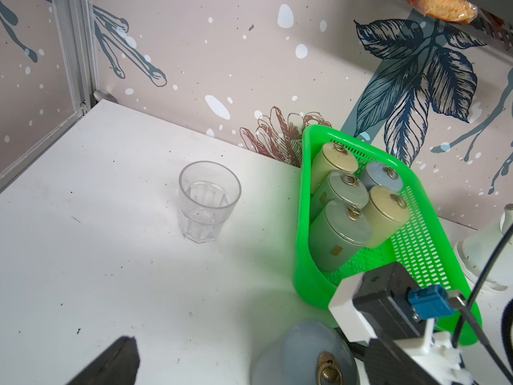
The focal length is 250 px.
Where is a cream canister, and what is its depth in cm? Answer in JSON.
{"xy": [385, 213], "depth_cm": 41.8}
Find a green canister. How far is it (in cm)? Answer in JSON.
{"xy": [339, 231], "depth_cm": 34.8}
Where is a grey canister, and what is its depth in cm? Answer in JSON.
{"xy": [305, 377], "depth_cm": 21.3}
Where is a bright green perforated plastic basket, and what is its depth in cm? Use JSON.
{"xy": [419, 244], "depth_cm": 43.4}
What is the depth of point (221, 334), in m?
0.300
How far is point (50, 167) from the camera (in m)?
0.365
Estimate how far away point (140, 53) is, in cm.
48.2
